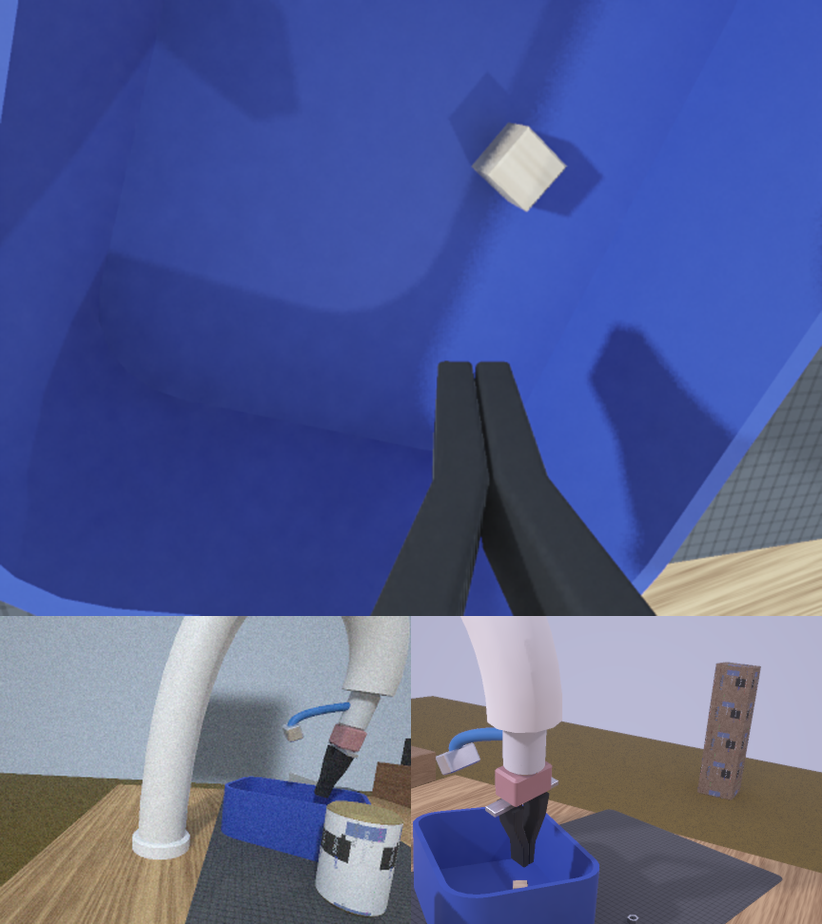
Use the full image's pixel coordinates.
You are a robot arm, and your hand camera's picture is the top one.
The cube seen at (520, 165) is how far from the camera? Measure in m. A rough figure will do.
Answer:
Approximately 0.17 metres.
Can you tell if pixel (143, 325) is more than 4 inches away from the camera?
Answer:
Yep.
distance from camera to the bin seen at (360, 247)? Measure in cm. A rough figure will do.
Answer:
Maybe 19 centimetres.
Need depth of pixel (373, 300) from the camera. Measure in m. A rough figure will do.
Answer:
Its depth is about 0.20 metres.
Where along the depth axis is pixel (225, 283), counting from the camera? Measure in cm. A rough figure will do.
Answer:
Roughly 18 centimetres.
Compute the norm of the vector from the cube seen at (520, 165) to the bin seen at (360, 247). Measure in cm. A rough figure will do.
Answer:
It comes to 6 centimetres.
